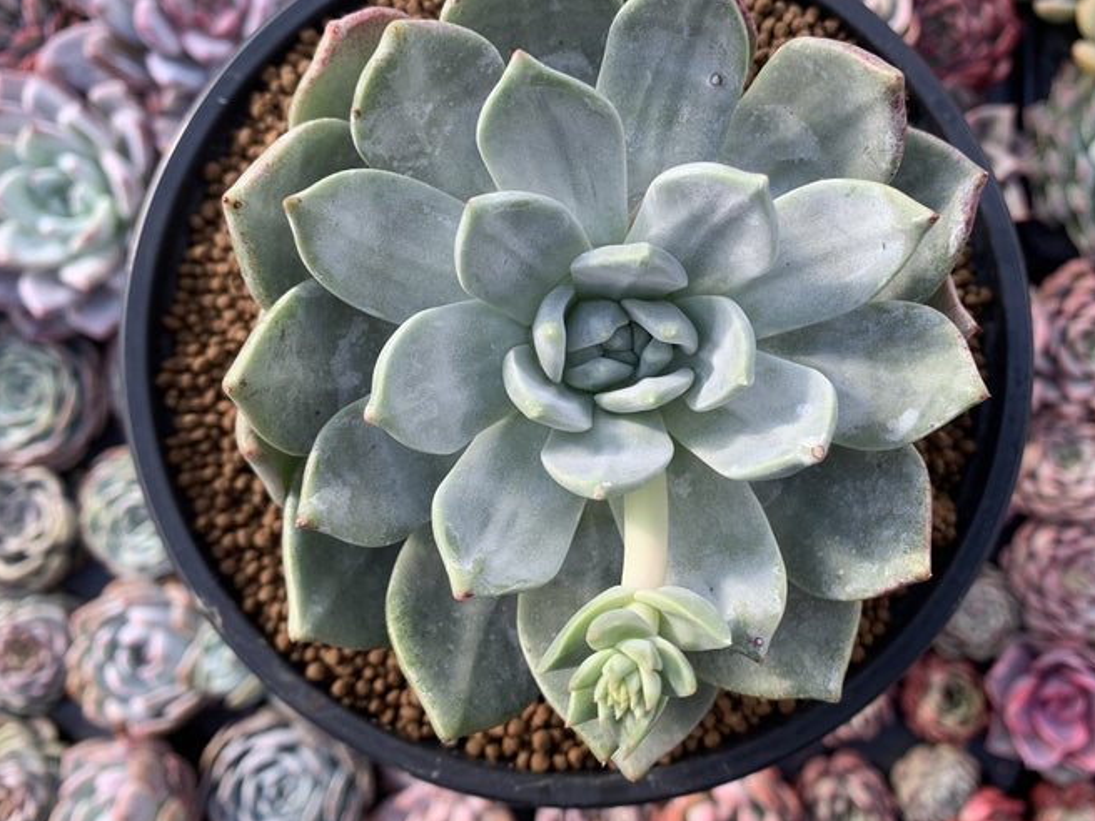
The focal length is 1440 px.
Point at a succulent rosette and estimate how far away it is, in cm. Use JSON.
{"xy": [600, 346], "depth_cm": 22.0}
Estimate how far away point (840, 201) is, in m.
0.214
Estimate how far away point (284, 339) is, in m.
0.218
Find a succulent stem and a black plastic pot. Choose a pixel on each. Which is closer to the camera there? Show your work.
Succulent stem: pixel (645, 534), depth ~ 21.3 cm
Black plastic pot: pixel (970, 496), depth ~ 27.6 cm
Comparison: 21.3 < 27.6
Closer to the camera: succulent stem
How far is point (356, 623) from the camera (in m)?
0.240
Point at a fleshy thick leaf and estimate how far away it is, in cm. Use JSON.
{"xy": [676, 69], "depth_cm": 22.7}
